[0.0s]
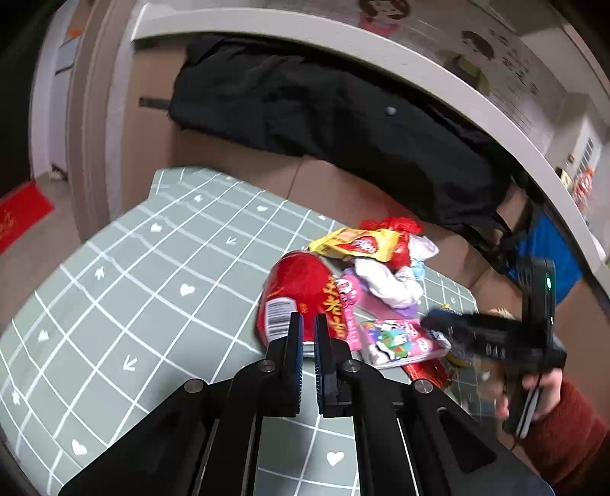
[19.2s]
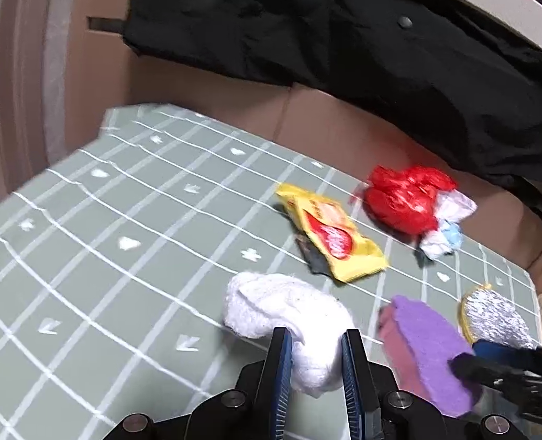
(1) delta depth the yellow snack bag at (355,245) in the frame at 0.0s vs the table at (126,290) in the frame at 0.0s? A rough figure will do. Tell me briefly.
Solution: My estimate is 12 cm.
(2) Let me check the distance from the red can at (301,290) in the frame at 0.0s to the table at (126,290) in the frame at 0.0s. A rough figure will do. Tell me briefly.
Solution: I get 18 cm.
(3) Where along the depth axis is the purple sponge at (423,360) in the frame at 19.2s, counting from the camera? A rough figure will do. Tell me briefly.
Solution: Maybe 19 cm.
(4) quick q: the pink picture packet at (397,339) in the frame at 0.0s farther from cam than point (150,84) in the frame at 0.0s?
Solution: No
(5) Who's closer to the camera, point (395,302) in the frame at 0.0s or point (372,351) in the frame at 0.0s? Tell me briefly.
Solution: Point (372,351) in the frame at 0.0s is closer.
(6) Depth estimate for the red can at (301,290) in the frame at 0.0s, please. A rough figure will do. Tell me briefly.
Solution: About 20 cm.
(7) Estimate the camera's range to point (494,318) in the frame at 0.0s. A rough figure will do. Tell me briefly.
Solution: Roughly 21 cm.
